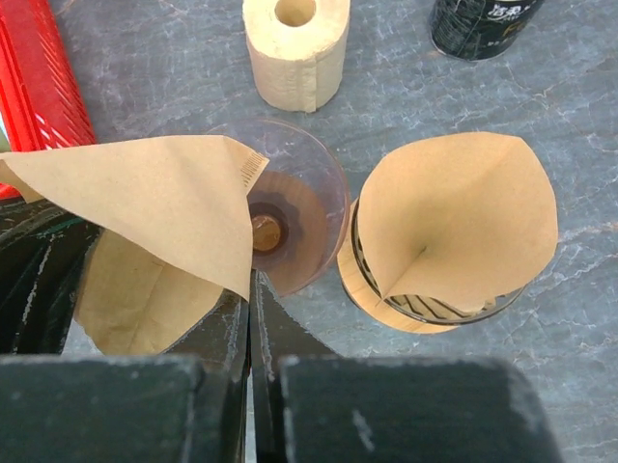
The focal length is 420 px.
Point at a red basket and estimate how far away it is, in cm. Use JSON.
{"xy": [14, 23], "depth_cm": 31.7}
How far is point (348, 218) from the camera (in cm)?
32.2
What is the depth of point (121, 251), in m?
0.16
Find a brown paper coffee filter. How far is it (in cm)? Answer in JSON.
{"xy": [457, 221], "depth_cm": 28.4}
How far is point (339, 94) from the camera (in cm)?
49.8
